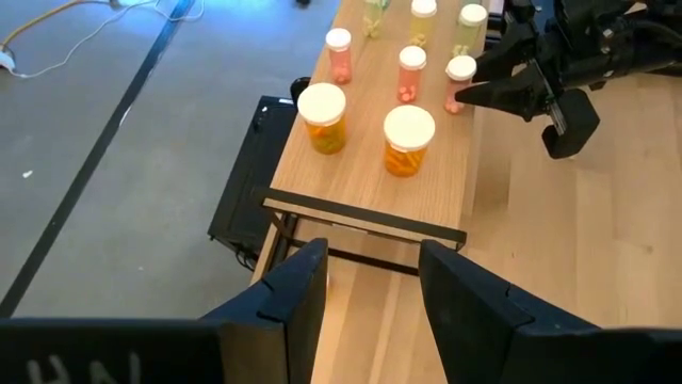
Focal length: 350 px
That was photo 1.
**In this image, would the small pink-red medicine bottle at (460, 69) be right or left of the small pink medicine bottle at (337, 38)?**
right

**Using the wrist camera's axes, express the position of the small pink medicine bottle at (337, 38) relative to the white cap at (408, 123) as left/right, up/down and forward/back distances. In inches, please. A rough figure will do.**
left 3 inches / up 4 inches / forward 2 inches

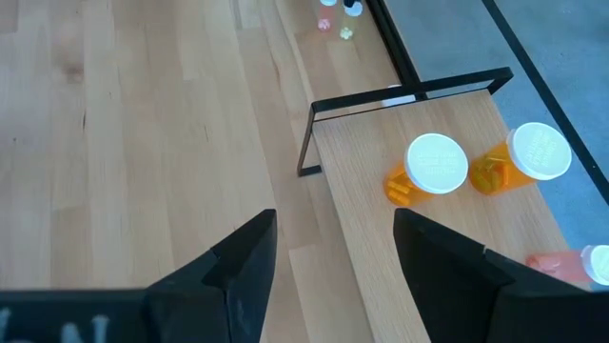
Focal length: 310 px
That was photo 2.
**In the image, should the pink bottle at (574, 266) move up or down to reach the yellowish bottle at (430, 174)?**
up

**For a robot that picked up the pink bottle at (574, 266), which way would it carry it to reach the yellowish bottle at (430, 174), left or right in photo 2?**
left

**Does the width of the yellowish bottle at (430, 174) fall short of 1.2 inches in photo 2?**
nope

